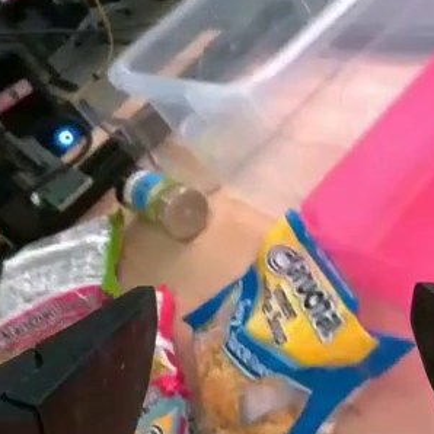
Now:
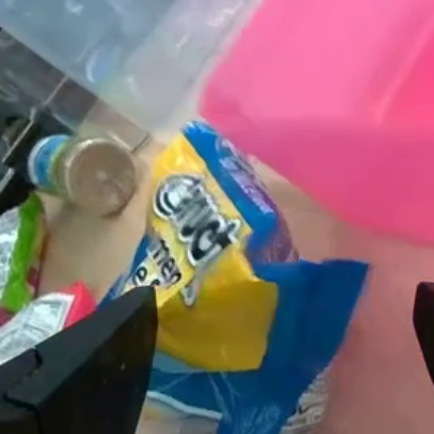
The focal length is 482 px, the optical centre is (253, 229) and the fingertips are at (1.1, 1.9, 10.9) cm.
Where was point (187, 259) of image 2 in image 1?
[301, 307]
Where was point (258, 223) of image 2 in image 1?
[348, 301]
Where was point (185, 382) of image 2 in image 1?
[295, 373]
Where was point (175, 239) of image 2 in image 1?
[291, 293]
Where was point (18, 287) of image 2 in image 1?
[112, 278]
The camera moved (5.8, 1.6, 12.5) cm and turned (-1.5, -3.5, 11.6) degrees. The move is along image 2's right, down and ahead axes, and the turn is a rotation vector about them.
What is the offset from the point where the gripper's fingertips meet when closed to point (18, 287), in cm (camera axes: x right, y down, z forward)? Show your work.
Same point in image 1: (112, 278)
Lens distortion: small
Without the rotation = (112, 278) rotated by (1.5, 3.5, -11.6) degrees = (155, 289)
Disparity in x = 155 - 18 = 137 px
Pixels from centre = 155 - 253 = -98 px
Depth = (focal length × move right - pixels from centre × move ahead) / disparity = (482 × 5.8 - (-98) × 12.5) / 137 = (2795.6 - (-1225)) / 137 = 4020.6 / 137 = 29.3 cm
Right of the camera = (x - centre x) × depth / focal length = (18 - 253) × 29.3 / 482 = -14.3 cm
Down from the camera = (y - centre y) × depth / focal length = (287 - 229) × 29.3 / 482 = 3.5 cm
From the fingertips = (right, down, depth) - fingertips = (-14.3, 3.5, 29.3) - (1.1, 1.9, 10.9) = (-15.4, 1.6, 18.4) cm
Between the fingers? no
